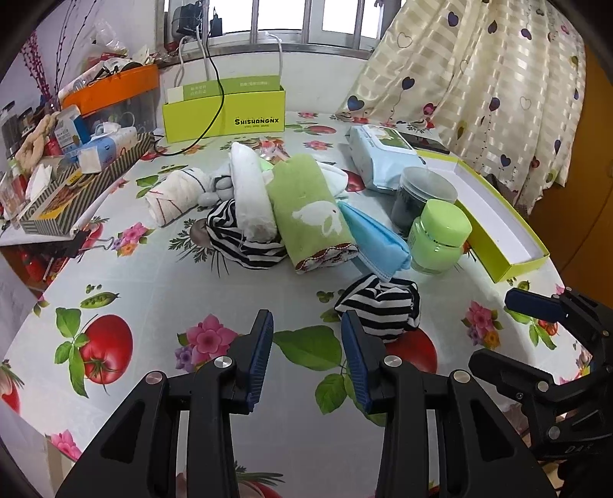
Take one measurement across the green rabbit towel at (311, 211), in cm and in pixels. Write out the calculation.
True size ≈ 5.7 cm
Edges: (278, 228), (334, 201)
Size in pixels = √((334 - 278)² + (228 - 201)²) = 62 px
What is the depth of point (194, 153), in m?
0.377
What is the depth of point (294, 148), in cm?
39.8
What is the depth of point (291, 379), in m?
0.145
